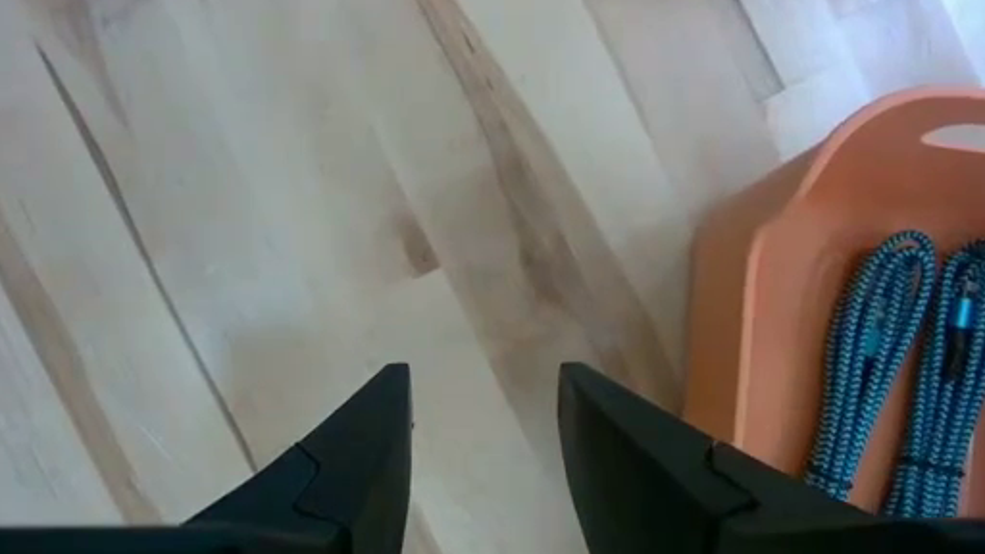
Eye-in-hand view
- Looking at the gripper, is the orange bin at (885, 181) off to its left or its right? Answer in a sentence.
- Compared with the jaws, the orange bin at (885, 181) is off to the right.
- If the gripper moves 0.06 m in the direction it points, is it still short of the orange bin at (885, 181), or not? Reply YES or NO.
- YES
